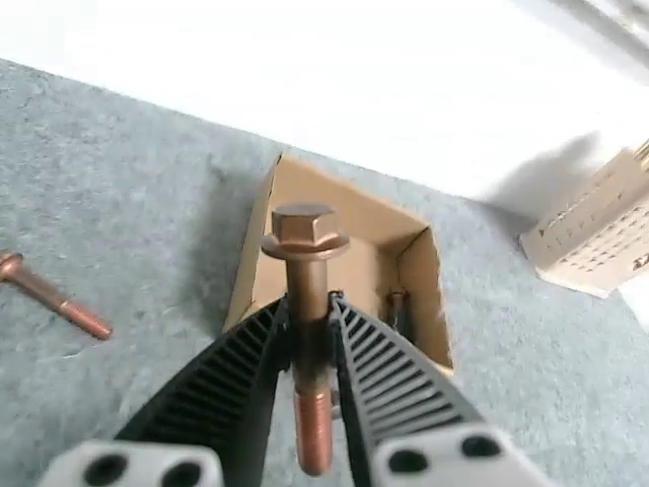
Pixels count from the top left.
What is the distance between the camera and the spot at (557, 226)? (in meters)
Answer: The depth is 0.555 m.
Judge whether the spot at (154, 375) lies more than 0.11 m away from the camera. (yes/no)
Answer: Yes
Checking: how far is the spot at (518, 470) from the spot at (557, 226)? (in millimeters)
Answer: approx 548 mm
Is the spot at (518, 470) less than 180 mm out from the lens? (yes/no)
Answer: Yes
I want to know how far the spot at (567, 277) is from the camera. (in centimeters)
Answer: 56.3 cm or so.
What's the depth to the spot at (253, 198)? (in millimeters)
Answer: 403 mm.
